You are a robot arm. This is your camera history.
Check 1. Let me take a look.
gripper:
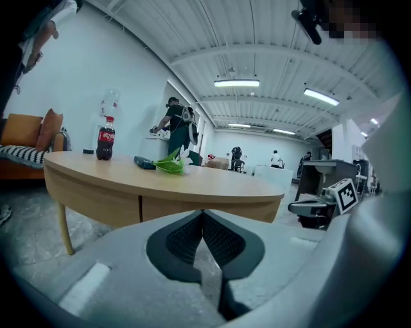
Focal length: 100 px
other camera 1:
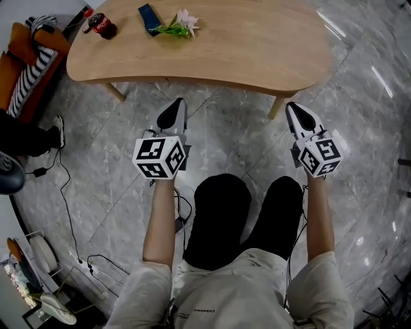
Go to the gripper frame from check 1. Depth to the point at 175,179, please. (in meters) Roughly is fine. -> Approximately 0.2 metres
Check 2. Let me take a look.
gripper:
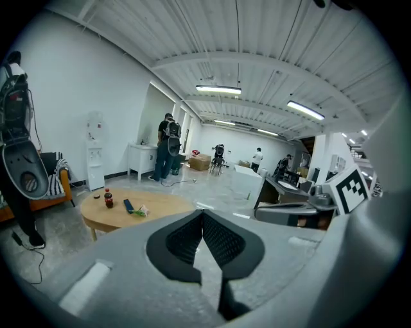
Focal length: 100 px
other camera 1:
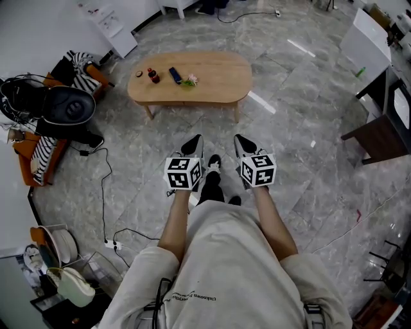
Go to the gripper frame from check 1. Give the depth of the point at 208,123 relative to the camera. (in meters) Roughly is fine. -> Approximately 4.9 metres
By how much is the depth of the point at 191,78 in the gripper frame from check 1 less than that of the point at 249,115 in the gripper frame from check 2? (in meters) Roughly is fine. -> 1.6 metres
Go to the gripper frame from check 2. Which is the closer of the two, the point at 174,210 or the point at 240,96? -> The point at 174,210
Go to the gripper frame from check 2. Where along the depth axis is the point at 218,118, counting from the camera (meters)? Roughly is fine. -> Approximately 4.9 metres
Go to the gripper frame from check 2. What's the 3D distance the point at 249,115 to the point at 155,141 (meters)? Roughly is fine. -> Approximately 4.2 metres
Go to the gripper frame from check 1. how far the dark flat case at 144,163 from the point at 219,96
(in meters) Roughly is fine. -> Approximately 3.9 metres
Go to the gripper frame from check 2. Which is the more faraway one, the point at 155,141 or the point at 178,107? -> The point at 178,107
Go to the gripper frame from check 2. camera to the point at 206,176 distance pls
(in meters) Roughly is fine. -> Approximately 3.4 metres
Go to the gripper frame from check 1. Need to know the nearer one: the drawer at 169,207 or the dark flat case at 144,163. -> The drawer
